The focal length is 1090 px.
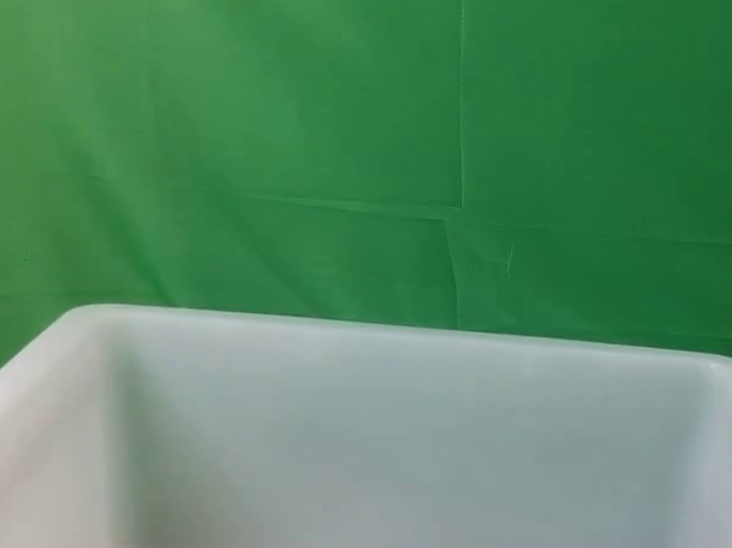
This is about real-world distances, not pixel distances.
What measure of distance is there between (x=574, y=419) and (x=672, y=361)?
70mm

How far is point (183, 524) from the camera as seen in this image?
2.317 ft

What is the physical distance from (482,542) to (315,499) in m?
0.11

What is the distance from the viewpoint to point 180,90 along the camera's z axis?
702mm

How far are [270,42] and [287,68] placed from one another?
0.02 meters

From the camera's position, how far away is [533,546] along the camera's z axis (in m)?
0.68

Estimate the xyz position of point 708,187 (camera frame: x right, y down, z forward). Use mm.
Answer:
(213, -55, 663)

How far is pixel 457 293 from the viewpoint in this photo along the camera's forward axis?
0.70 m

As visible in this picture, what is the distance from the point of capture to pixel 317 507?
2.275 feet

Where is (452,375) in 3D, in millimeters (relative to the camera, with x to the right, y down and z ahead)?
(53, 62, 665)

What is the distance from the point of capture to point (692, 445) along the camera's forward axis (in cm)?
64.8

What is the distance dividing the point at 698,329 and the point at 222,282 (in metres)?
0.31

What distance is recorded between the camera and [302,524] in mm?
697

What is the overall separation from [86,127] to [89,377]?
0.17 m

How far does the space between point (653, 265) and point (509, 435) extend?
143mm

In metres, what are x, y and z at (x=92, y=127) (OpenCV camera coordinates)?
(-0.168, -0.091, 0.714)

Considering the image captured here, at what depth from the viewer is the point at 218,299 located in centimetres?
72.7

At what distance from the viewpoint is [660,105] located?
2.157 feet
